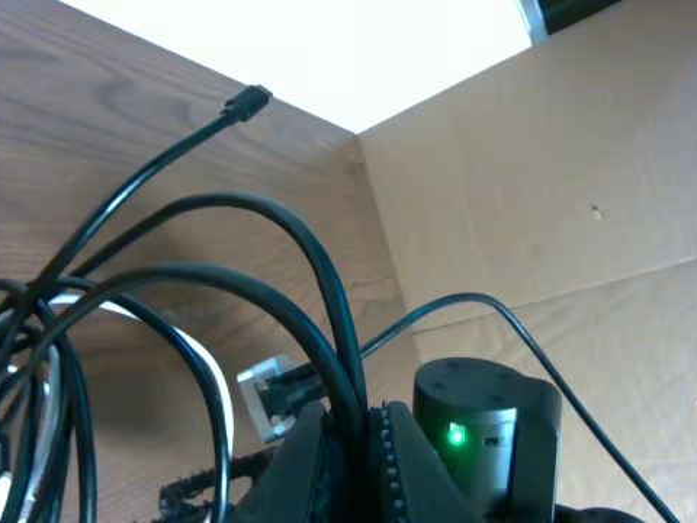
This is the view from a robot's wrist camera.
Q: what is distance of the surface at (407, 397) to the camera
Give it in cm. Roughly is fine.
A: ~81 cm
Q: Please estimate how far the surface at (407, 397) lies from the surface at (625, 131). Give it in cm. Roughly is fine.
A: ~55 cm
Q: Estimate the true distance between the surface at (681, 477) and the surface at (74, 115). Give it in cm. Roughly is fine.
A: ~91 cm
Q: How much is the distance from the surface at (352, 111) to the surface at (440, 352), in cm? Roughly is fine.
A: ~47 cm
